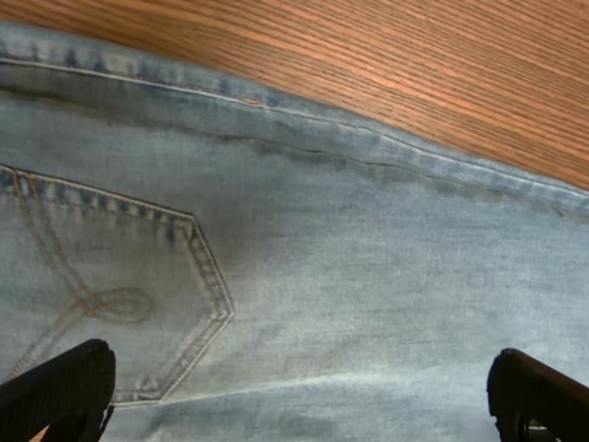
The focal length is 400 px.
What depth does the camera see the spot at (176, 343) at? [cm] 25.5 centimetres.
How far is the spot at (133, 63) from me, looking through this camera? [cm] 21.3 centimetres.
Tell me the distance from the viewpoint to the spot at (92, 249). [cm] 23.4 centimetres.
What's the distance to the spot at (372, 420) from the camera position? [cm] 29.3 centimetres.
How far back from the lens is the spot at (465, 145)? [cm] 25.3 centimetres.
